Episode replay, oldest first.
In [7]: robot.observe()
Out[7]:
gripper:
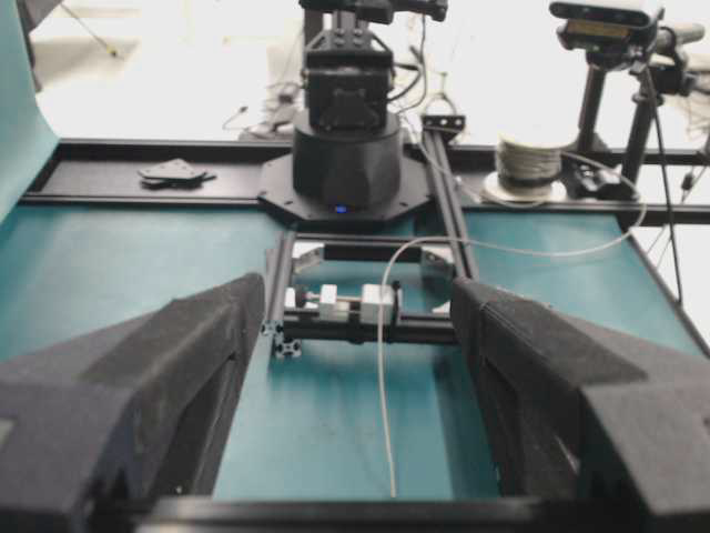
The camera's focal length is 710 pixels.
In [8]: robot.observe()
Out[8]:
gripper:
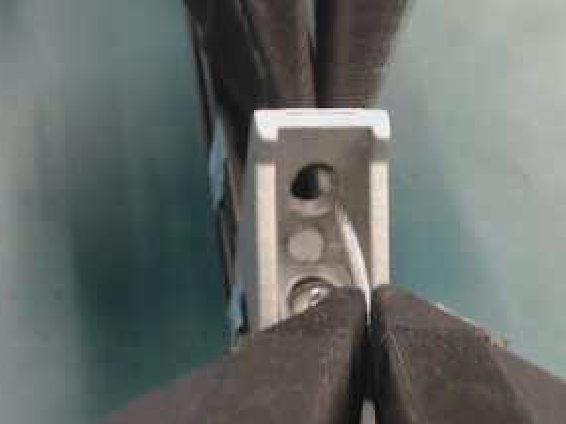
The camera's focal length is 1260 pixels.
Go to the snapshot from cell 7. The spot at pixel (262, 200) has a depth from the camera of 32 in.
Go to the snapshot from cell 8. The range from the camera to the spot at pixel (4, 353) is 6 in.
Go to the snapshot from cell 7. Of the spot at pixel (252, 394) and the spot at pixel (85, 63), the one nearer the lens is the spot at pixel (252, 394).
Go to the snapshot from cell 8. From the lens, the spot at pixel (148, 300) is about 9 in away.
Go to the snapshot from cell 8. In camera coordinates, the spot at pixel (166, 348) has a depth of 9 in.
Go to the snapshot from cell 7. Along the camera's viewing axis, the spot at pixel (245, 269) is 28 in out.
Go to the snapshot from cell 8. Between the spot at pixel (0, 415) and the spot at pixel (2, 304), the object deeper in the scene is the spot at pixel (2, 304).
